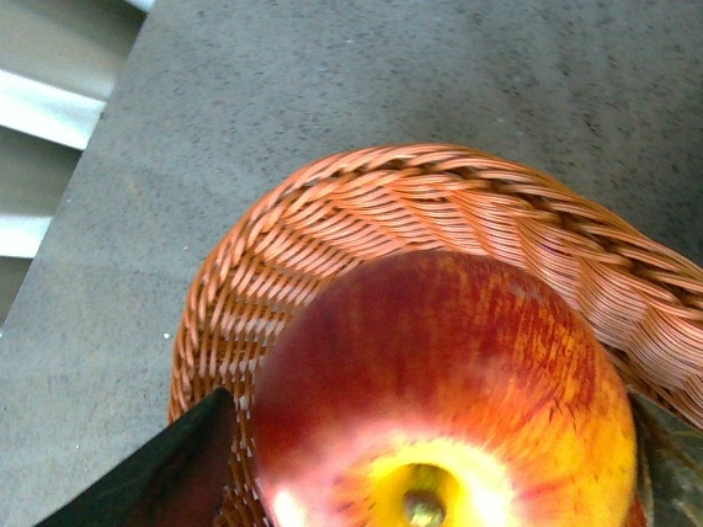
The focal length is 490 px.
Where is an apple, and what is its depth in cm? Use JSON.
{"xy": [445, 431], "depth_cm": 7.8}
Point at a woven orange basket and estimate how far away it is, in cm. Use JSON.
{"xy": [688, 344], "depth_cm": 14.7}
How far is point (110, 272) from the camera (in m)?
0.40
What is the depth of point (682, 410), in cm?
18.0
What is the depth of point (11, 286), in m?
0.49
